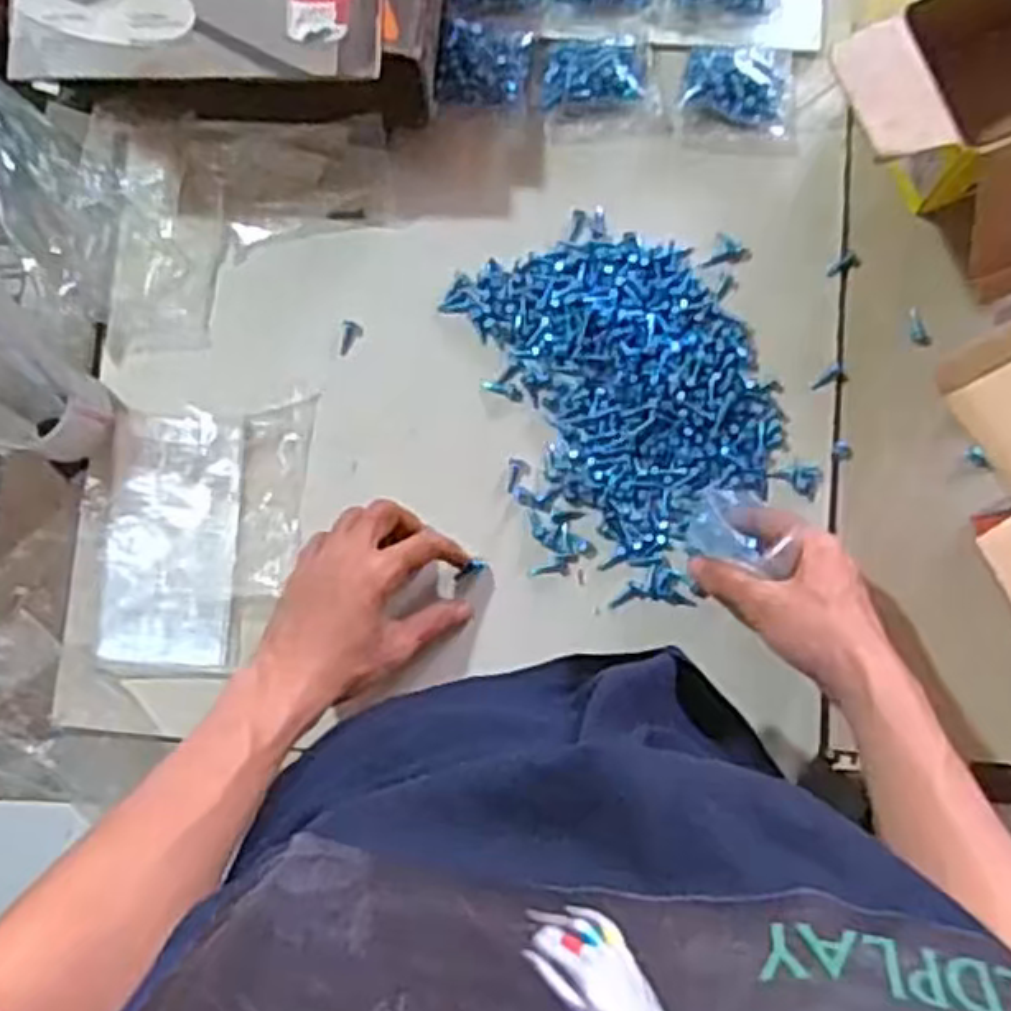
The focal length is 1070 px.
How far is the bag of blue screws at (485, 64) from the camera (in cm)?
69.2
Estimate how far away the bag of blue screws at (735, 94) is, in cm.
69.4
